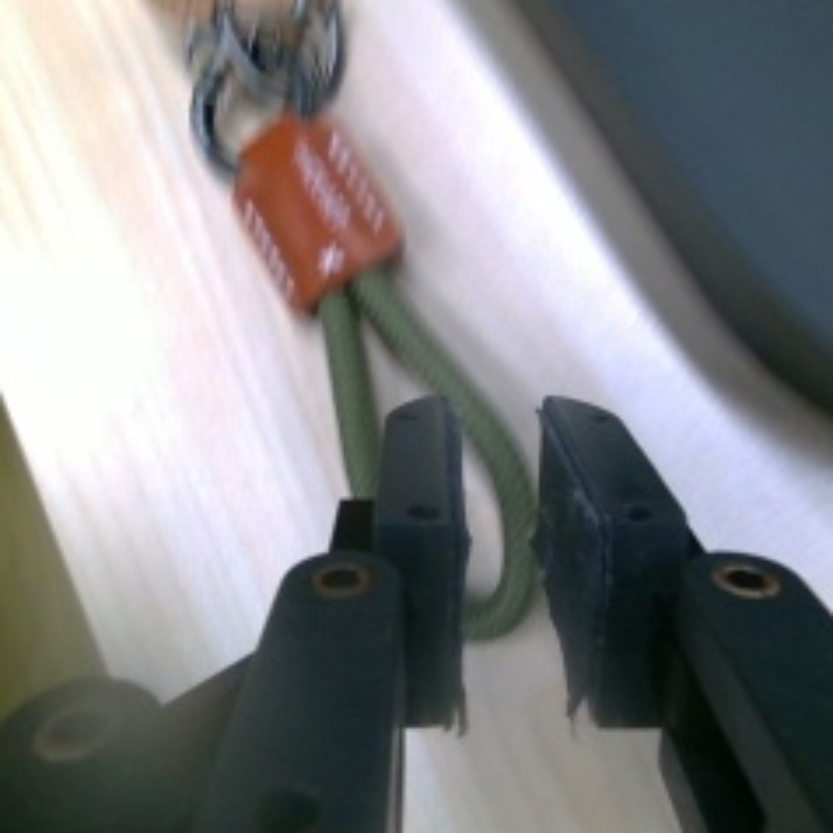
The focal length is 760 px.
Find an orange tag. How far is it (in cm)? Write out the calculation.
Pixel: (309, 201)
Opposite edges: (254, 238), (365, 171)
Apparent size = √((365 − 254)² + (238 − 171)²) = 130 px
Real size ≈ 2.5 cm
Distance from the camera = focal length × real size / apparent size = 760 × 2.5 / 130 = 14.6 cm
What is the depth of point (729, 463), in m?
0.128
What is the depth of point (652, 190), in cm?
13.1
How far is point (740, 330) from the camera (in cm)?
12.9
